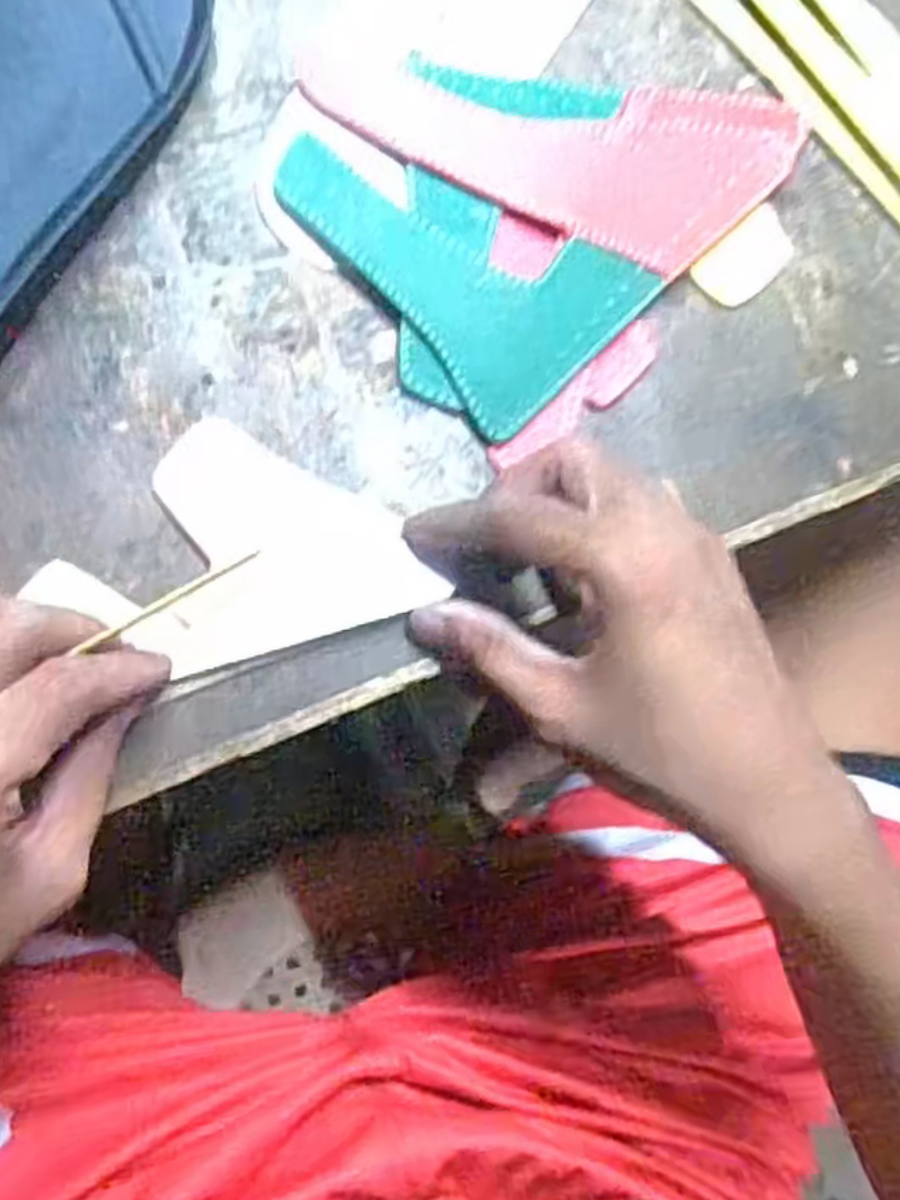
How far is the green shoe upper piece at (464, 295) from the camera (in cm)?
35.9
